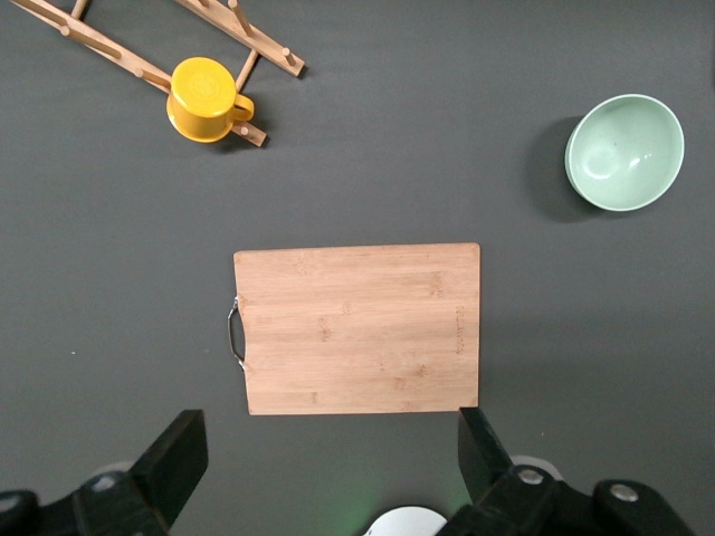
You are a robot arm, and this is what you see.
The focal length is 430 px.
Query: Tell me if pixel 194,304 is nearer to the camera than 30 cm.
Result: nope
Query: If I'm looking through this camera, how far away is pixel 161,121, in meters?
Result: It's about 0.566 m away.
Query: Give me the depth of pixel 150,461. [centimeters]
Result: I'd estimate 11.6 cm.
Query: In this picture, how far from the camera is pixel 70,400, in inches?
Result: Close to 25.2 in.
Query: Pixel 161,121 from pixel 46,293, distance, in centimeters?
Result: About 29.8 cm.
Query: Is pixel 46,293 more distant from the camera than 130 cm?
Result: nope
